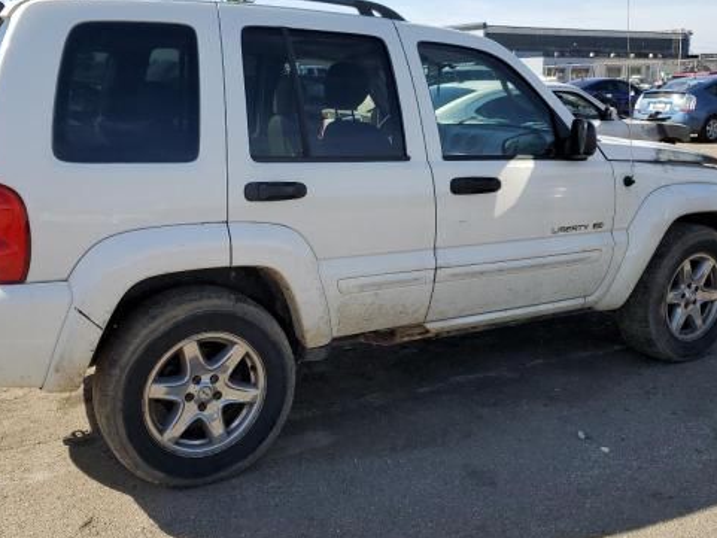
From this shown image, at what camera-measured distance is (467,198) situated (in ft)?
12.3

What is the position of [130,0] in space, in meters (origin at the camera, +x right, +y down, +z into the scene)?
(-0.92, -1.08, 3.03)

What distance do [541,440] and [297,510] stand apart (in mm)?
1319

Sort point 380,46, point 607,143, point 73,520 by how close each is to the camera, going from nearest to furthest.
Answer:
point 73,520, point 380,46, point 607,143

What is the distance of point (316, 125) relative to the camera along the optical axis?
11.2 feet

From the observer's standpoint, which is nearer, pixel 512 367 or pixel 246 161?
pixel 246 161

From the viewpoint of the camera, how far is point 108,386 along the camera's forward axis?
9.98ft

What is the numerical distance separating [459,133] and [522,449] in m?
1.57

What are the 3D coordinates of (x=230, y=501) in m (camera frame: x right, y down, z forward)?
(-0.54, 0.97, 3.20)

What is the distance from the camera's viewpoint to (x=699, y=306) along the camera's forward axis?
4.84 metres

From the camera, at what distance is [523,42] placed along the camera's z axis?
197ft

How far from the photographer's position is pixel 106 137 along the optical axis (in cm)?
293

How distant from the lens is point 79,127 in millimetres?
2878

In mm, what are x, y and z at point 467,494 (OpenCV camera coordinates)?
(457, 950, 3287)

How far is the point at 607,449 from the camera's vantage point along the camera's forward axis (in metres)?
3.71

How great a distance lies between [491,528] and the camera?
305 cm

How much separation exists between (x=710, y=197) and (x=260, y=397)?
118 inches

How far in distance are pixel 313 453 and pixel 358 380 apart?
92 centimetres

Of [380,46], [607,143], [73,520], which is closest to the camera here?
[73,520]

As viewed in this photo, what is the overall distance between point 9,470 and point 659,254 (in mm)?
3700

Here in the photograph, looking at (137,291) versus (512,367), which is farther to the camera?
(512,367)

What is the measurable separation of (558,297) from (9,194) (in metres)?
2.85
